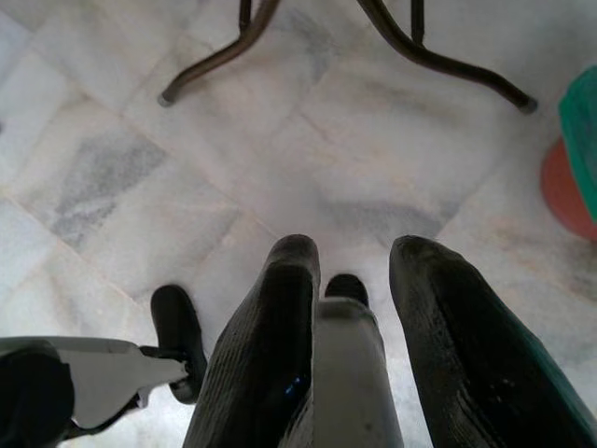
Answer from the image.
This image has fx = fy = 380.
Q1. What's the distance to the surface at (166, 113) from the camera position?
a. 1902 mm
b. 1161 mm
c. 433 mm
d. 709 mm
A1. d. 709 mm

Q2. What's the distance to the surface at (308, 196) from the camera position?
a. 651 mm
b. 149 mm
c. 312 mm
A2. a. 651 mm

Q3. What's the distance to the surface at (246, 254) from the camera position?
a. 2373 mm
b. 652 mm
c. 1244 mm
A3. b. 652 mm

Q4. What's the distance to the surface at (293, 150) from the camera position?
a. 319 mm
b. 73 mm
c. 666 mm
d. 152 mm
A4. c. 666 mm

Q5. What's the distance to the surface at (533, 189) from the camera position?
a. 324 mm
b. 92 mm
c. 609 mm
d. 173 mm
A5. c. 609 mm

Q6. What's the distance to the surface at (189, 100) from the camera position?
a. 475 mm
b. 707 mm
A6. b. 707 mm

